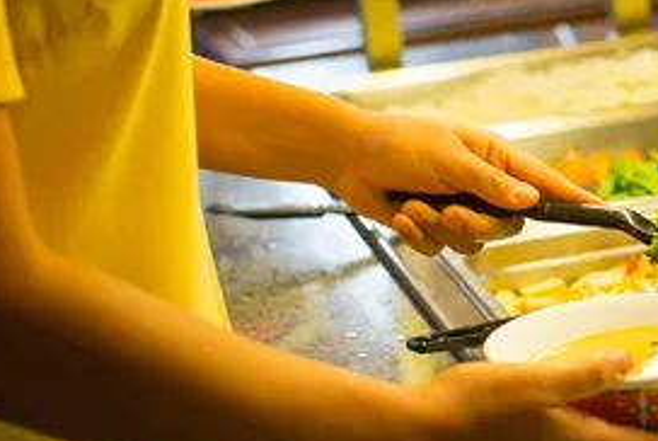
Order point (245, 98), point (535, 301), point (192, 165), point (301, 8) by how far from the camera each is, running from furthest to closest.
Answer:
point (301, 8), point (535, 301), point (245, 98), point (192, 165)

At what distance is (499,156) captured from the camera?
1.64m

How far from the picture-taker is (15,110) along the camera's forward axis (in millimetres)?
1112

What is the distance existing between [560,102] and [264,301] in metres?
0.79

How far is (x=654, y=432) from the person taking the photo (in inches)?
47.3

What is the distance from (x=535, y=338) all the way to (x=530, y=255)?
0.68m

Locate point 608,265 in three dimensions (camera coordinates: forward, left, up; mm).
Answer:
(2066, -338, -55)

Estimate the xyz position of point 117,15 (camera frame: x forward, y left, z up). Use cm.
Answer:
(112, 14, 13)

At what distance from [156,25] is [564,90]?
5.09ft

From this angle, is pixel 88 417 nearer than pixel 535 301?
Yes

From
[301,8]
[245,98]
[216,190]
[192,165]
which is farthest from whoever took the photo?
[301,8]

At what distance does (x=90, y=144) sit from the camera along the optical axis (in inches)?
45.3

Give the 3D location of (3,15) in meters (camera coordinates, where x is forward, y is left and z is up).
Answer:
(1.02, 0.19, 0.12)

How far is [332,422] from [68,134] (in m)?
0.26

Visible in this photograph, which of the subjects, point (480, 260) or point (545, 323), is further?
point (480, 260)

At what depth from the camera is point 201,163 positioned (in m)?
1.58

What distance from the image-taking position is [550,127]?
247 centimetres

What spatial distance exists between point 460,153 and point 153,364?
626mm

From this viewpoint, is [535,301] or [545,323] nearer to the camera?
[545,323]

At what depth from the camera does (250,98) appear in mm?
1566

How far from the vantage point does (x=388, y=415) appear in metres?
1.07

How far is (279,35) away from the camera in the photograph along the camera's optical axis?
10.7 ft

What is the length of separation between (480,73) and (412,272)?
0.82 m
